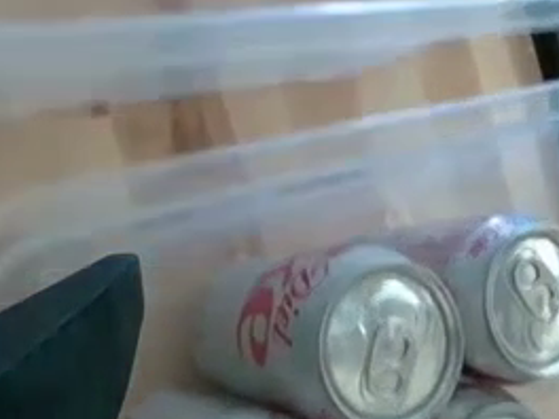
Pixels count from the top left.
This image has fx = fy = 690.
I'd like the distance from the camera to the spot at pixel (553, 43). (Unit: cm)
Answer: 41.7 centimeters
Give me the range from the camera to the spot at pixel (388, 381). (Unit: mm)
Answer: 219 millimeters
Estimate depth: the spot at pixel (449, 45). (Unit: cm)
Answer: 40.2 centimeters
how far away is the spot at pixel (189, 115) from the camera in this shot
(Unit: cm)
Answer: 33.3 centimeters
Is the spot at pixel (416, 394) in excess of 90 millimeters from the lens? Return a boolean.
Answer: true
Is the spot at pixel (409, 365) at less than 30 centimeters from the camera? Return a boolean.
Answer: true
